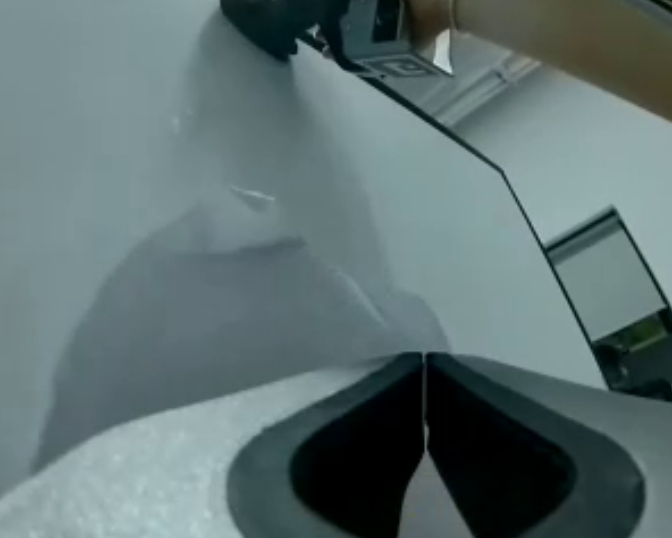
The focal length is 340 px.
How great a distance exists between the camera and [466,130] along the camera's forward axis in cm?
217.7

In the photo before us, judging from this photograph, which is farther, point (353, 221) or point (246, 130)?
point (353, 221)

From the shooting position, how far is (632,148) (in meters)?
1.441

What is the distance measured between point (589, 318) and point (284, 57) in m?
2.241

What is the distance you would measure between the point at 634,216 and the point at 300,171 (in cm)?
211.9

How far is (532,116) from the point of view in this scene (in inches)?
72.72

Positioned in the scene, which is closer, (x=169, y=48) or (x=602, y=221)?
(x=169, y=48)

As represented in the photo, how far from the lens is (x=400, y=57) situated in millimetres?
194

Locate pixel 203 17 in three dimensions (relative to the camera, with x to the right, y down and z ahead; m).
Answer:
(-0.113, -0.184, 0.219)

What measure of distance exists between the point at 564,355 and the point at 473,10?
462 millimetres

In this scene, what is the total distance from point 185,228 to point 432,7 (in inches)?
7.81

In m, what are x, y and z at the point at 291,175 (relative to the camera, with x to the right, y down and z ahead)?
(-0.030, -0.059, 0.218)

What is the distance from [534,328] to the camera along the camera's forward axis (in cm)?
39.2

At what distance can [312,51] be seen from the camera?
0.320m

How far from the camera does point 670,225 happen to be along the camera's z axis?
133.4cm

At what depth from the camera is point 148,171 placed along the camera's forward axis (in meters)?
0.153

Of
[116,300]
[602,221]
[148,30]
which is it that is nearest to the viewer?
[116,300]

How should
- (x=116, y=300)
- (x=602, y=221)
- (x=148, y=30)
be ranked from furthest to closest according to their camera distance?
(x=602, y=221), (x=148, y=30), (x=116, y=300)

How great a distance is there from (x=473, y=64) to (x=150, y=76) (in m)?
2.182

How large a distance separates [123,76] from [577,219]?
2.188 m

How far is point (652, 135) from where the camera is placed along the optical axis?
1.349 meters

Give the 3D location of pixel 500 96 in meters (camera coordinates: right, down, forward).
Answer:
(1.128, -1.193, 1.990)
